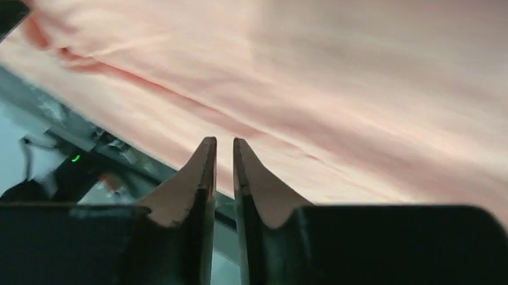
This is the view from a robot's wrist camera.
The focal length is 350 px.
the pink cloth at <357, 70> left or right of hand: right
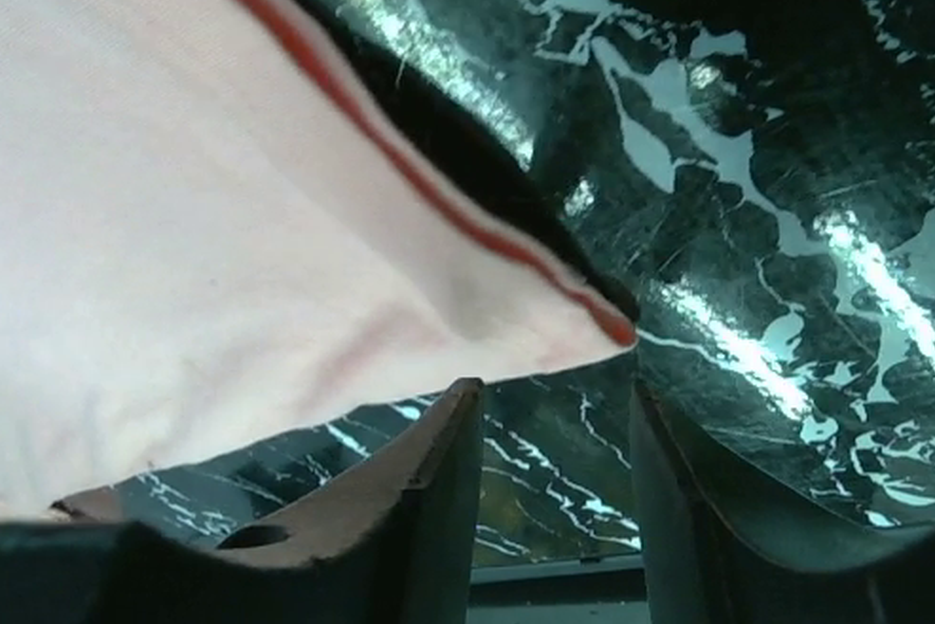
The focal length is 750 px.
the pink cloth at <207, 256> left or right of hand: left
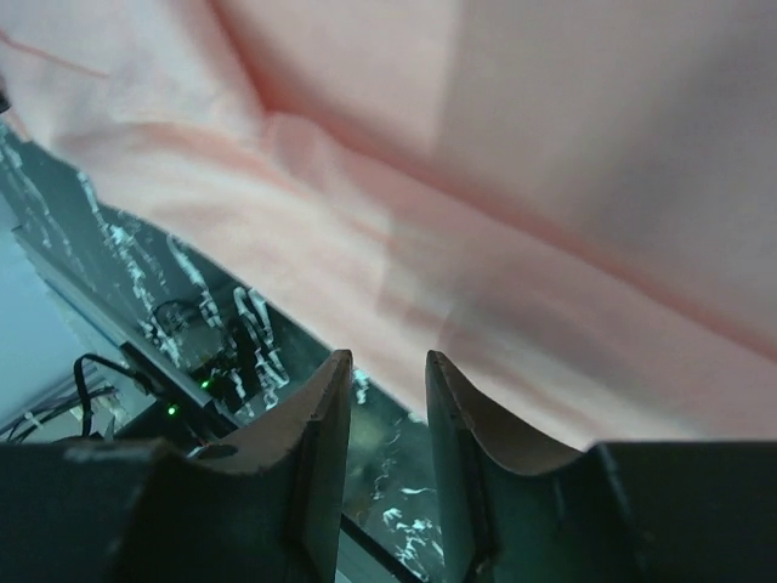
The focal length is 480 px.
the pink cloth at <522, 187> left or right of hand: right
